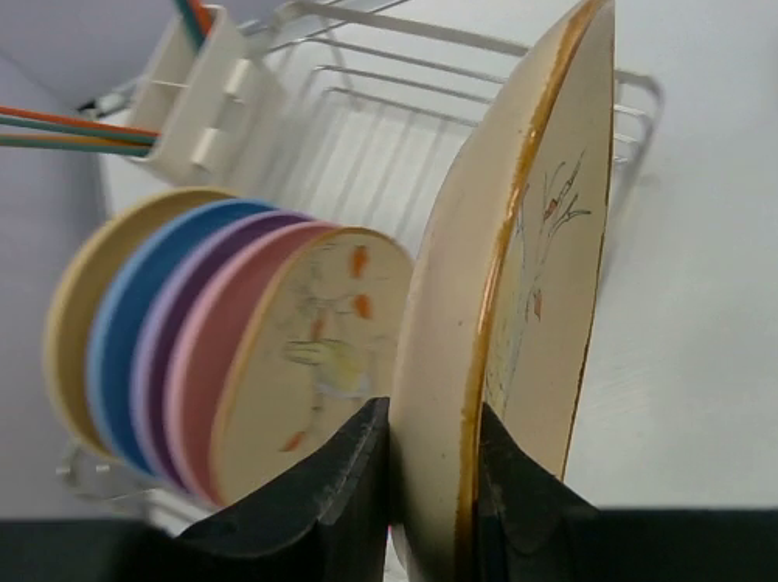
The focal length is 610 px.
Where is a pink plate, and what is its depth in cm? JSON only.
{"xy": [219, 315], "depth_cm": 31.5}
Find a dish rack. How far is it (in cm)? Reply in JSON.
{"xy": [378, 107], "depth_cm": 56.0}
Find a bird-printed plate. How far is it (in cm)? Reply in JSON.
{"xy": [320, 343], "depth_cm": 38.1}
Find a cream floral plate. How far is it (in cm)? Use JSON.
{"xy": [482, 343], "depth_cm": 10.2}
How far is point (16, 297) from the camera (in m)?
0.48
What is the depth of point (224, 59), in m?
0.44
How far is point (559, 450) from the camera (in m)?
0.25
